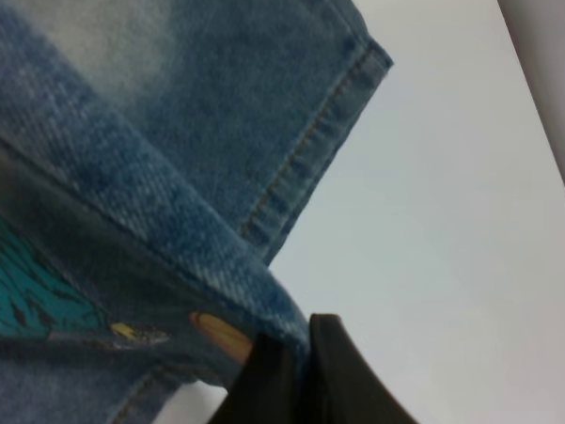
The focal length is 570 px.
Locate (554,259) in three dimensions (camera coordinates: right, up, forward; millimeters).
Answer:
(195, -35, 416)

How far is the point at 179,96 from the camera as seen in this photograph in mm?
243

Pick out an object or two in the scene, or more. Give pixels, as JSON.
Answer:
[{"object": "shorts", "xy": [166, 159]}]

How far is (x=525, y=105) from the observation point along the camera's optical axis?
15.00 inches

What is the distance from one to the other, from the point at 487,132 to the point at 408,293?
0.376 ft

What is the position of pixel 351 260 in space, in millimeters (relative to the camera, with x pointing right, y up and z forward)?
(37, -26, 309)

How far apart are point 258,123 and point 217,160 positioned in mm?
27

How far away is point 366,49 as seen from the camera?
0.293 m

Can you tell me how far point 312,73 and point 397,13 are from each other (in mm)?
68

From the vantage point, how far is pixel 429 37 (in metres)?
0.323

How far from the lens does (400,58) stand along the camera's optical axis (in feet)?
1.025

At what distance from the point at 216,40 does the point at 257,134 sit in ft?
0.147

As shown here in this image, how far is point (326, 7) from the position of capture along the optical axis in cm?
27.7

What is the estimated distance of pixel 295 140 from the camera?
277 millimetres

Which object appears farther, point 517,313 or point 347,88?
point 517,313

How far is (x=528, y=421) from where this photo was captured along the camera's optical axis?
41.8cm
